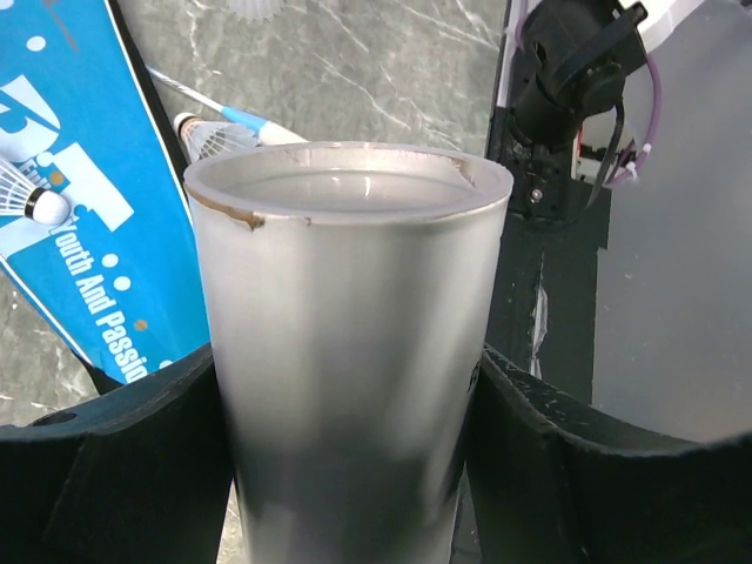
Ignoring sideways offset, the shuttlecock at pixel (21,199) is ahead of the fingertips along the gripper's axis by 18.9 centimeters.
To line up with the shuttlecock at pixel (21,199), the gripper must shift left.
